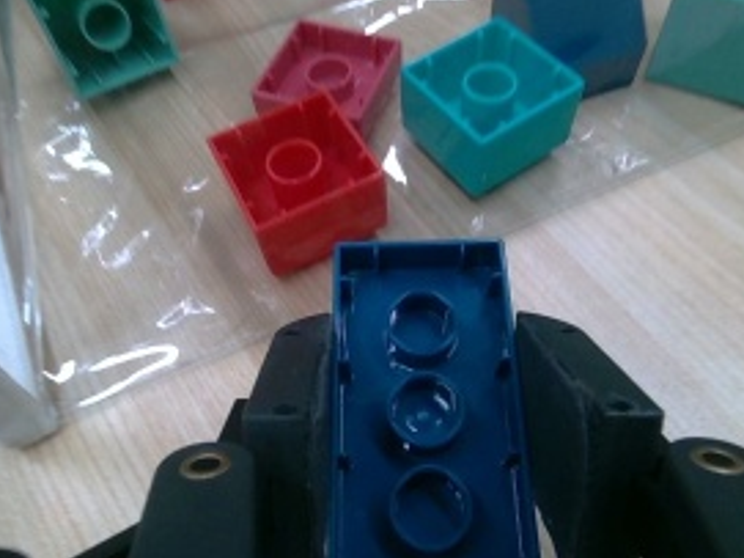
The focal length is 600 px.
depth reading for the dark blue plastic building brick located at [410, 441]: 8.6 cm
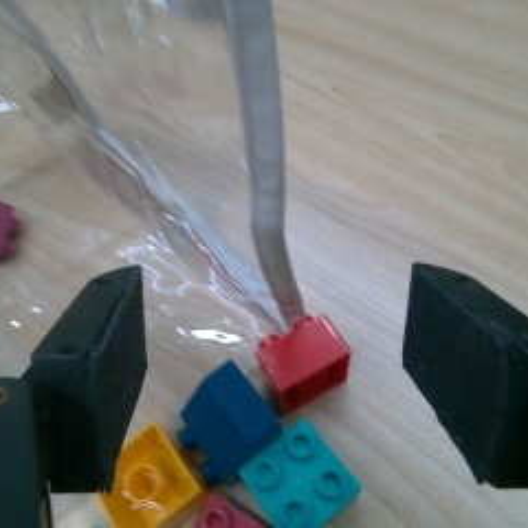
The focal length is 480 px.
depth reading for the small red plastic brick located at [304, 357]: 17.9 cm
